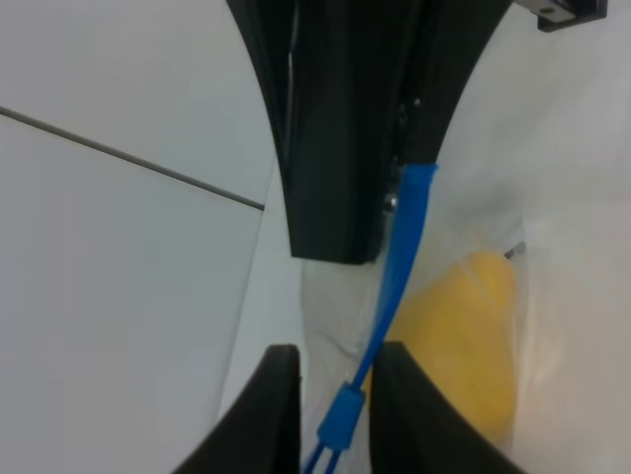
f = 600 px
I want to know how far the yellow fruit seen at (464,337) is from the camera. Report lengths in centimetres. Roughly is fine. 33 cm.
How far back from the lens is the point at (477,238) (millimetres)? 361 mm.
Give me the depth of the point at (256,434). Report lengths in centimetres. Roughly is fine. 9 cm.
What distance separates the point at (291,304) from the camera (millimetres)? 526 mm.
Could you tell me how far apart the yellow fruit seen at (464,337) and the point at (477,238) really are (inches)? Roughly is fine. 3 in.
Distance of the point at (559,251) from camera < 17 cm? No.
